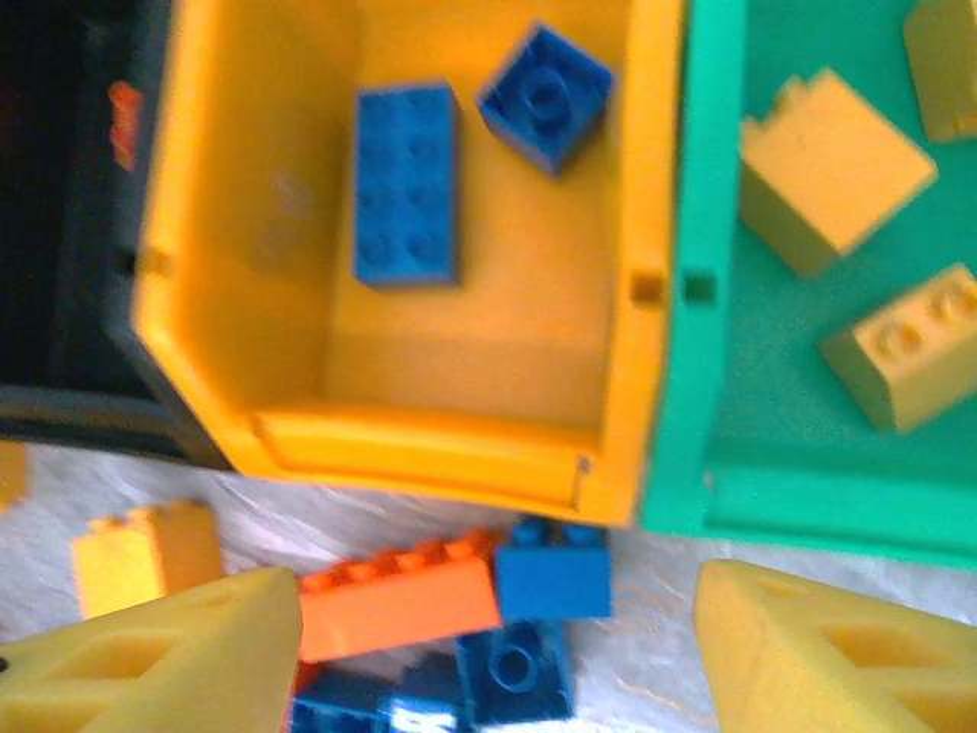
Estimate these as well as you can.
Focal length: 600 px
Which of the image's two halves, left or right, should you print if you want the part of the yellow-orange bin @ x=657, y=229 in the print?
1: right 2: left

1

Where should a text box go to avoid covering the yellow-orange bin @ x=657, y=229, right or left?
1: left 2: right

1

If the green bin @ x=710, y=306 were knocked straight sideways toward the farther of the photo's left and right edges, which edge would it head for, left or right?
1: right 2: left

2

